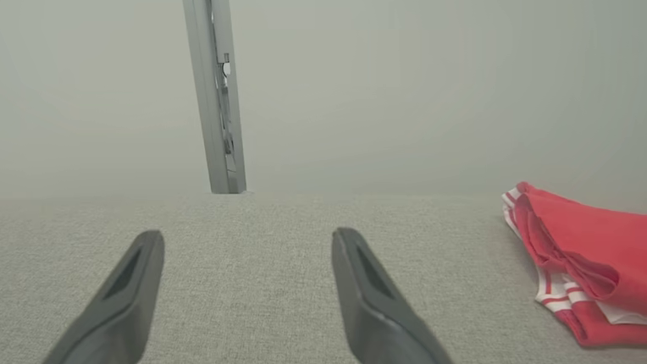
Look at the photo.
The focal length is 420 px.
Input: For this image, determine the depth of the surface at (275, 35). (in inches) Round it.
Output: 28 in
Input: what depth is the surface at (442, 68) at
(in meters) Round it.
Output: 0.70 m
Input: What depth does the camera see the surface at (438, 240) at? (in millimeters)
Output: 389 mm
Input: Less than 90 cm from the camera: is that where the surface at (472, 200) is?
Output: yes
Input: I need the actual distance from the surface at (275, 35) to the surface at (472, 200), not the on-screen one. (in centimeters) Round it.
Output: 41 cm
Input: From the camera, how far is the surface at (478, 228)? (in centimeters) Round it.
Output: 42 cm
